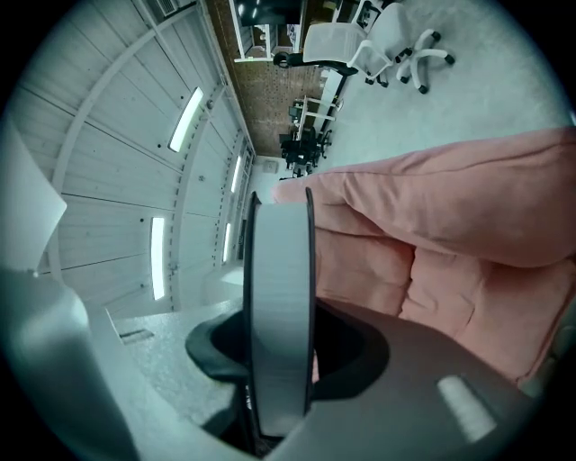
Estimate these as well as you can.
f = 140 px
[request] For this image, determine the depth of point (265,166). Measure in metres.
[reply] 5.257
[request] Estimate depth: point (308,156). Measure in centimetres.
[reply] 397.4
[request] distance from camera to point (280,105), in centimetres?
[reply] 318.0
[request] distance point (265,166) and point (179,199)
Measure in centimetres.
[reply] 378.3
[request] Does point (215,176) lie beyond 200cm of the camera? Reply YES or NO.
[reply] YES
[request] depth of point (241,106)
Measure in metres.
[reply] 3.305
